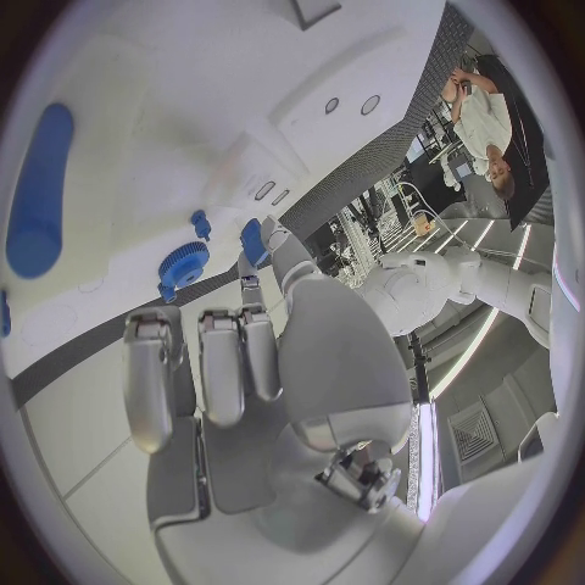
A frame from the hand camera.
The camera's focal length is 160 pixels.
Measured from the camera, is the small blue peg at (201,224) farther than the blue gear at (183,263)? no
Measured from the camera, is point (344,171) farther than point (417,351)? no
Measured from the camera, is point (260,195) farther than point (393,159)? no
Measured from the camera, is point (302,160) farther than point (271,199)? no
distance from camera to point (257,124), in cm? 8.3 centimeters
Kindly provide the distance between the blue gear at (183,263) and point (260,195). Use cm. 10.0 centimeters
